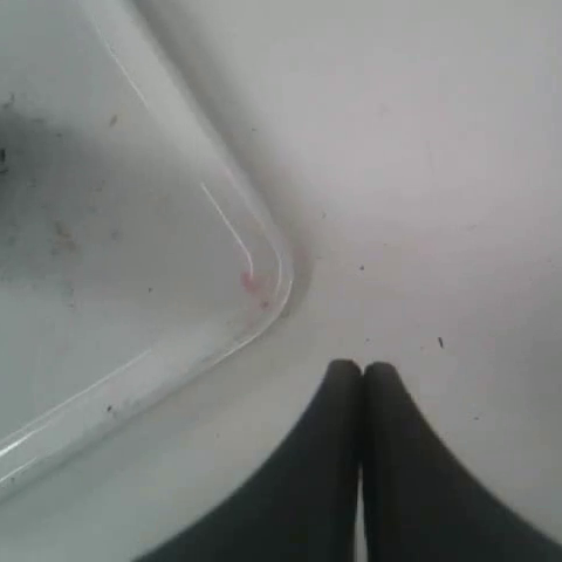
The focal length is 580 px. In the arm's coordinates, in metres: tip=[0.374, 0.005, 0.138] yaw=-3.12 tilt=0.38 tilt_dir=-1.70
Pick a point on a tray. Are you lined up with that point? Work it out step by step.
Tray: pixel (138, 258)
Going straight down, the gripper lands at: (337, 337)
Error right in the picture ~ -0.083 m
Error up in the picture ~ 0.032 m
Picture right, in the arm's axes = (cos(yaw), sin(yaw)) = (cos(-3.12), sin(-3.12)) = (-1.000, -0.022)
Picture up, in the arm's axes = (-sin(yaw), cos(yaw)) = (0.022, -1.000)
Move = error right * picture right + error up * picture up = -0.083 * (-1.000, -0.022) + 0.032 * (0.022, -1.000) = (0.084, -0.030) m
Target = tip + move = (0.374, 0.005) + (0.084, -0.030) = (0.458, -0.025) m
Distance to move = sqrt(0.084**2 + (-0.030)**2) = 0.089 m
Lined up (within 0.02 m)? 0.089 >= 0.02, so no
